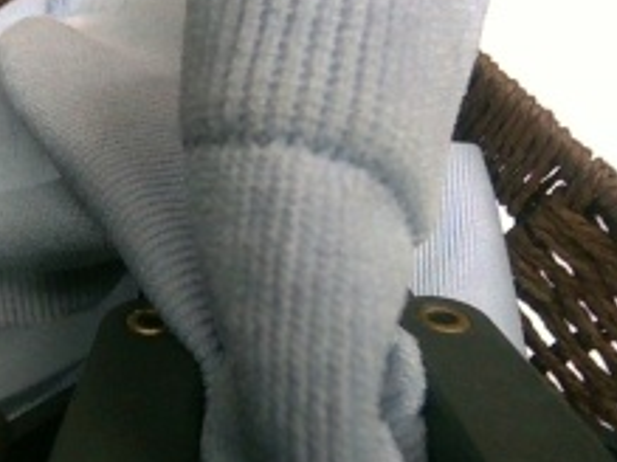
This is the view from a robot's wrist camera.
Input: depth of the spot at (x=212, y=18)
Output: 61 millimetres
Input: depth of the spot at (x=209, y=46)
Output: 60 millimetres
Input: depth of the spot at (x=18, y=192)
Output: 90 millimetres
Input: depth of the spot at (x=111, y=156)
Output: 85 millimetres
